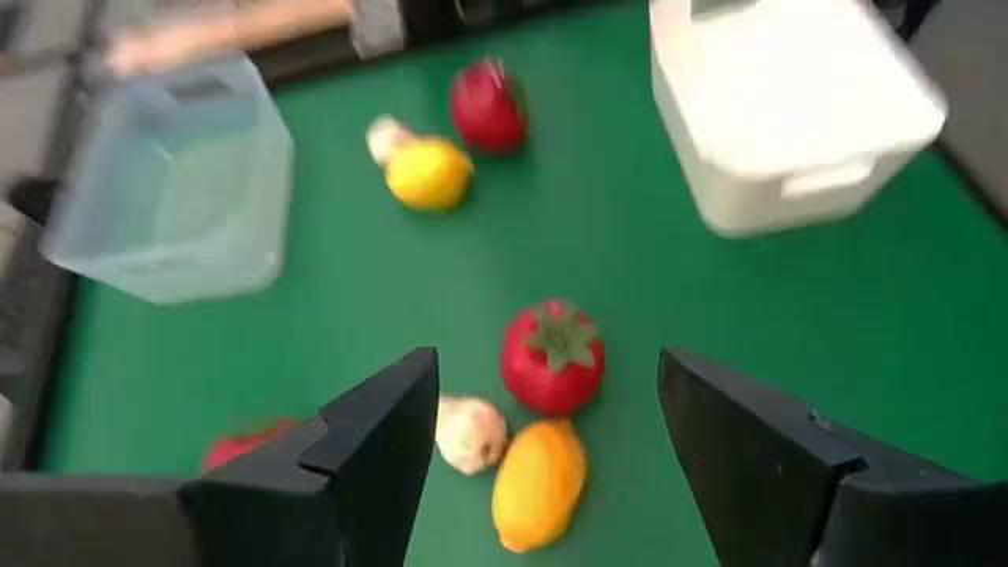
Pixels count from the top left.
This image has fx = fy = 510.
1. Reading the photo left to right like a line of English text, do you come to the white bin at x=799, y=101 before or after the photo's centre?
After.
2. Moving the white bin at x=799, y=101 the greatest distance sideways to touch a side border, which border, right or left, would it touch?
Left.
